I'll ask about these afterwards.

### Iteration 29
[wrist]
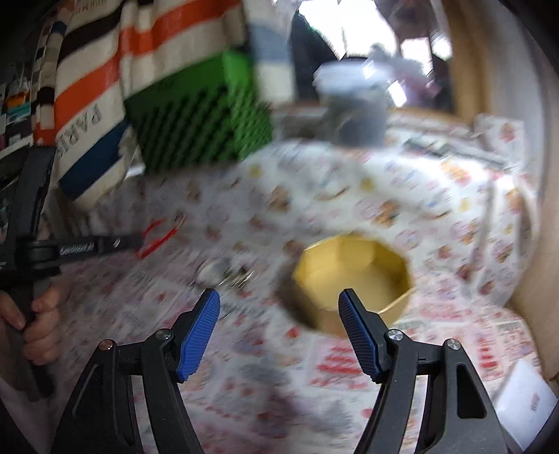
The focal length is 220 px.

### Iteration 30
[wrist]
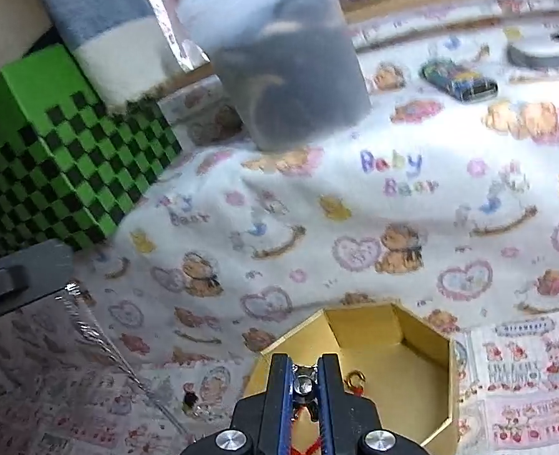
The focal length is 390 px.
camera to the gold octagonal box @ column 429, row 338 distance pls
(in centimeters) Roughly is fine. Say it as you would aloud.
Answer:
Twenty centimetres.
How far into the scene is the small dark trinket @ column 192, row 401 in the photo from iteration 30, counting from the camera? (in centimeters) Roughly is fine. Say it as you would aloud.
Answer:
Twenty-seven centimetres.
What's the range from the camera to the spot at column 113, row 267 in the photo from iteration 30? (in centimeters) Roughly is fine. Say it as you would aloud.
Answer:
Twenty-seven centimetres.
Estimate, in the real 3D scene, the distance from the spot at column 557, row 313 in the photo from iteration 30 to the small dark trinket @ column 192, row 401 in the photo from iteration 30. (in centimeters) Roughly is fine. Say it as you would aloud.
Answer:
Twenty-eight centimetres.
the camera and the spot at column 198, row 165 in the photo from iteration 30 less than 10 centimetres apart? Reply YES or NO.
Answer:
NO.
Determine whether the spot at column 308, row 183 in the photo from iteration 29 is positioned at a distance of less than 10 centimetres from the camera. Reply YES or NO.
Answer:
NO.
